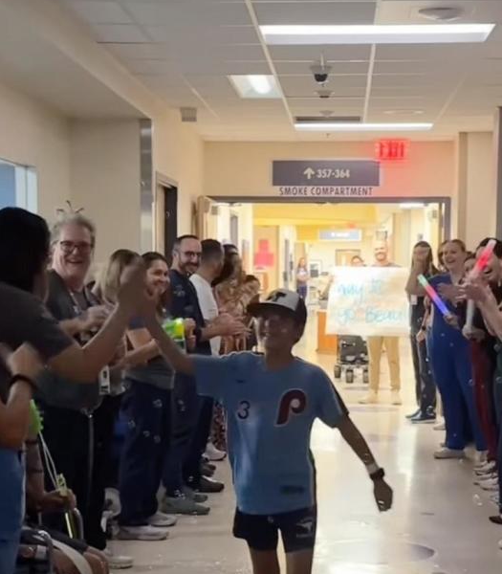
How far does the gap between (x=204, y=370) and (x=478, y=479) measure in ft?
14.4

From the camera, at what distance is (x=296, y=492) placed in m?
3.24

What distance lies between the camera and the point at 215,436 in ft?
28.4

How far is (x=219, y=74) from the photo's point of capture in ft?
29.8

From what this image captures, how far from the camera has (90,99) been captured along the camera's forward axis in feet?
29.3

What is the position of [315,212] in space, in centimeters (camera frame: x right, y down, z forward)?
(175, -200, 2784)

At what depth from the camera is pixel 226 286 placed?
838 cm

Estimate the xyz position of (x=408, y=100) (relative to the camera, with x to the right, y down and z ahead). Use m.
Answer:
(1.61, -1.89, 10.46)

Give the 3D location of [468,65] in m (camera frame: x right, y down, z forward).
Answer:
(1.81, -1.84, 8.56)

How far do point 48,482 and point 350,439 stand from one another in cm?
162

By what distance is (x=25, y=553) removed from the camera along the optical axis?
11.3ft

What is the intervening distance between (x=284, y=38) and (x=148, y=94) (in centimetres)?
266

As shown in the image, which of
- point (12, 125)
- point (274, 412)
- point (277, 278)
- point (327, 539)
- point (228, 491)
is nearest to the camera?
point (274, 412)

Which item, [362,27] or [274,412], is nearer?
[274,412]

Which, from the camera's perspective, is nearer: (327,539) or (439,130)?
(327,539)

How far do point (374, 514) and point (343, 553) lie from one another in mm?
947

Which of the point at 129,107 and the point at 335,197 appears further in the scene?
the point at 335,197

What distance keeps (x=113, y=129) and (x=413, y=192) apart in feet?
16.4

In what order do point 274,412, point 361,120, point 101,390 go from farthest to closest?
point 361,120
point 101,390
point 274,412

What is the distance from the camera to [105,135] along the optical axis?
10181 mm

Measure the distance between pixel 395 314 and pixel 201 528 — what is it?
7.12m

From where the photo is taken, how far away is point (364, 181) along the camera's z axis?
44.4ft

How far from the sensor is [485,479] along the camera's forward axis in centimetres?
712
